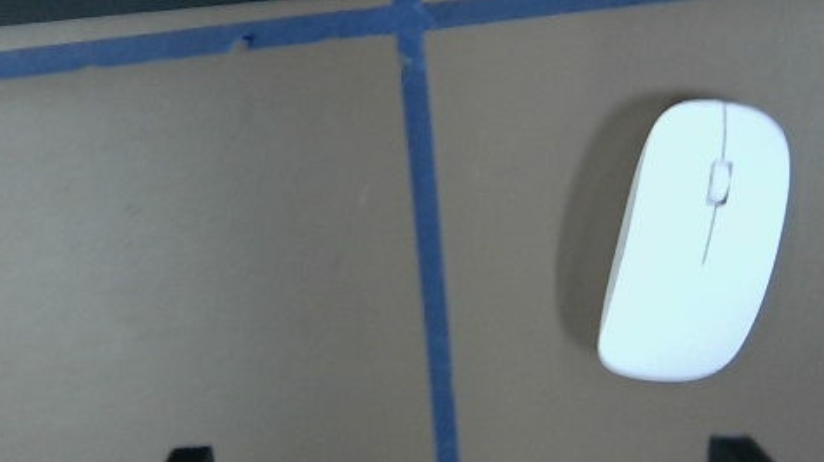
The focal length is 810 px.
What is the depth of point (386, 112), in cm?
30.0
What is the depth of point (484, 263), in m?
0.32
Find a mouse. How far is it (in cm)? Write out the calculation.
Location: (696, 254)
Edges: (666, 380), (731, 103)
Apparent size = sqrt((731 - 666)^2 + (380 - 103)^2) = 285 px
True size: about 11.5 cm
Depth = focal length * true size / apparent size = 810 * 11.5 / 285 = 32.7 cm
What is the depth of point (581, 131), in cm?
30.6
